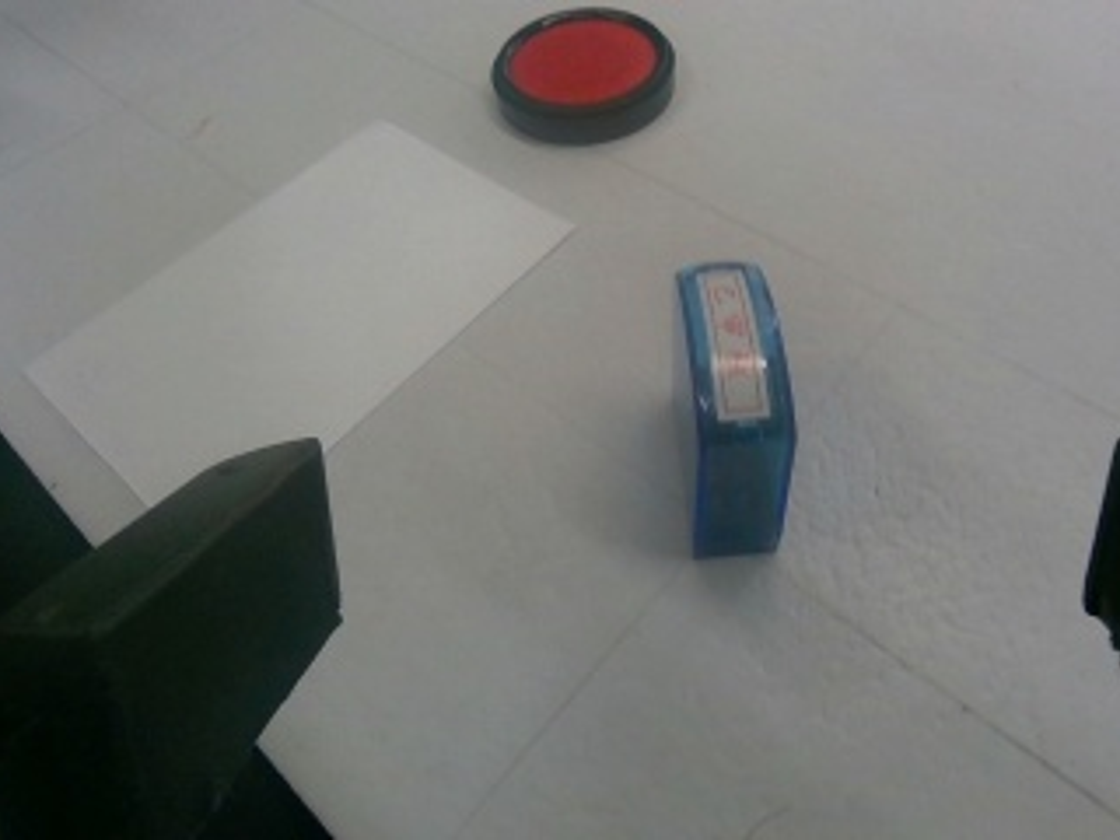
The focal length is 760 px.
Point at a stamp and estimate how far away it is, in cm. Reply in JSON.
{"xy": [736, 407], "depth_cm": 14.6}
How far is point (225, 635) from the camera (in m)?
0.07
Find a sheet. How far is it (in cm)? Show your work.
Location: (302, 306)
Edges: (105, 456), (495, 183)
Size in the image = √((495 - 105)² + (456 - 183)²) = 476 px
Physical size ≈ 14.9 cm
Distance from the camera = focal length × physical size / size in the image = 760 × 14.9 / 476 = 23.8 cm
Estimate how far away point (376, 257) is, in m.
0.26
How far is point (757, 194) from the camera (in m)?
0.26
